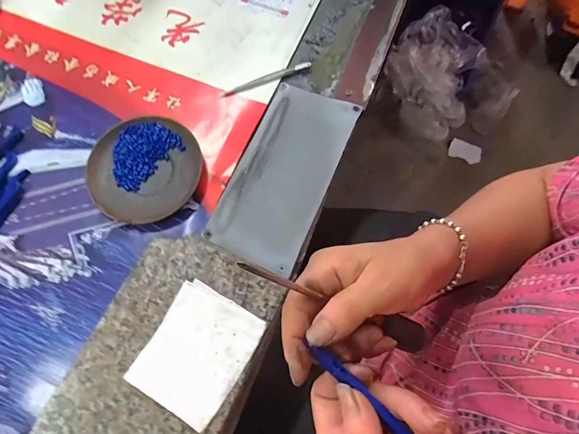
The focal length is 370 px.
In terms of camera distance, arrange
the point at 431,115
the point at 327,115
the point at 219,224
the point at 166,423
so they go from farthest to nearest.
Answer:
the point at 431,115, the point at 327,115, the point at 219,224, the point at 166,423

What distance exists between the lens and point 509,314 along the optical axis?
291 mm

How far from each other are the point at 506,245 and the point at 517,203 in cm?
4.0

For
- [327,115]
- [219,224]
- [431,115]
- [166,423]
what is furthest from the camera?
[431,115]

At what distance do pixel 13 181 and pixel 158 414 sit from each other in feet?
0.90

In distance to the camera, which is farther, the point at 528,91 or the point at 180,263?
the point at 528,91

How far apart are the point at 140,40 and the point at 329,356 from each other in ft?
1.34

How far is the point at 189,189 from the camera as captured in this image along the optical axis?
0.36m

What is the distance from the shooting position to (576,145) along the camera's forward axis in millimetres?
1326

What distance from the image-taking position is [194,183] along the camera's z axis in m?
0.36

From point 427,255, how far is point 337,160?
6.15 inches

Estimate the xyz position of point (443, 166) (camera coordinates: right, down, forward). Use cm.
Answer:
(46.7, -15.6, 116.7)

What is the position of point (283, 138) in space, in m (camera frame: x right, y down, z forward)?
(-0.008, -0.083, 0.385)

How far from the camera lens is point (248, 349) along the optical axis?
1.004ft

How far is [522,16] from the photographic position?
4.760 feet

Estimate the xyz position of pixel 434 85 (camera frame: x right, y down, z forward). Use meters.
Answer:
(0.408, -0.376, 1.078)

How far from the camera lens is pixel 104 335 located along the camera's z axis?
0.30m

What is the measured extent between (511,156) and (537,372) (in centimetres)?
121.8

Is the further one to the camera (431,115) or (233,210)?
(431,115)

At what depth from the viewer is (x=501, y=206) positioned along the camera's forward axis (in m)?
0.36

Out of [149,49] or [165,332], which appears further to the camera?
[149,49]

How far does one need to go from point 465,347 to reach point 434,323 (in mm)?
74

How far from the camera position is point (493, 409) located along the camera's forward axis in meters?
0.28
